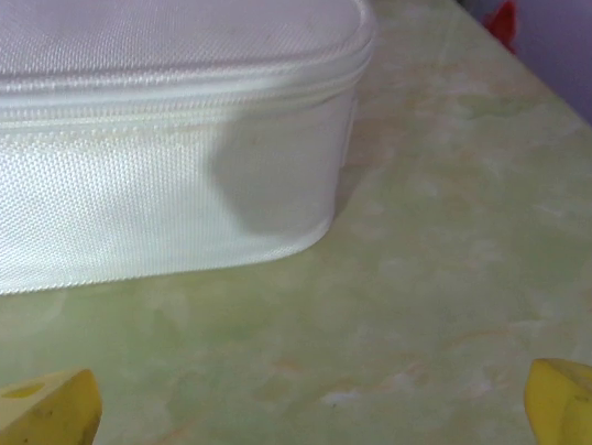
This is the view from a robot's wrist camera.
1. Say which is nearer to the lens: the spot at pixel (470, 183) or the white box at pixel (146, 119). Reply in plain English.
Comparing the spot at pixel (470, 183) and the white box at pixel (146, 119), the smaller distance from the camera belongs to the white box at pixel (146, 119).
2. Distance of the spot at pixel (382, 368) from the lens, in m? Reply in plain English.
The range from the camera to the spot at pixel (382, 368) is 0.163 m.
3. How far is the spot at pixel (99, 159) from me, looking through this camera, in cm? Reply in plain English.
From the lens, the spot at pixel (99, 159) is about 13.2 cm away.
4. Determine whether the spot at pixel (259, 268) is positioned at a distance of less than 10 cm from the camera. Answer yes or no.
No.
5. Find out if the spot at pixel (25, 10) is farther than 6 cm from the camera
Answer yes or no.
Yes.
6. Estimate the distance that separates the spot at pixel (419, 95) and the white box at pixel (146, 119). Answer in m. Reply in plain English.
The distance separating the spot at pixel (419, 95) and the white box at pixel (146, 119) is roughly 0.212 m.
